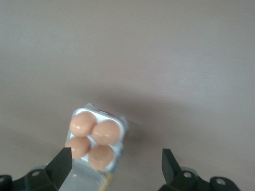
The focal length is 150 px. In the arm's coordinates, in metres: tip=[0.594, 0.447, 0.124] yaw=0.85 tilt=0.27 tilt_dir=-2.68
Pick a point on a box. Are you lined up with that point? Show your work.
Box: pixel (123, 120)
Where the gripper would land: (139, 126)
Gap right in the image ≈ -0.028 m
Gap up in the image ≈ 0.012 m
Image right, in the arm's axes = (cos(yaw), sin(yaw)) = (cos(0.85), sin(0.85)) = (0.660, 0.751)
Image up, in the arm's axes = (-sin(yaw), cos(yaw)) = (-0.751, 0.660)
Move = gap right · image right + gap up · image up = -0.028 · (0.660, 0.751) + 0.012 · (-0.751, 0.660) = (-0.027, -0.013) m
New position = tip + move = (0.594, 0.447) + (-0.027, -0.013) = (0.567, 0.434) m
Length of the move = √((-0.027)² + (-0.013)²) = 0.030 m
Lined up (within 0.02 m)? 0.030 ≥ 0.02, so no
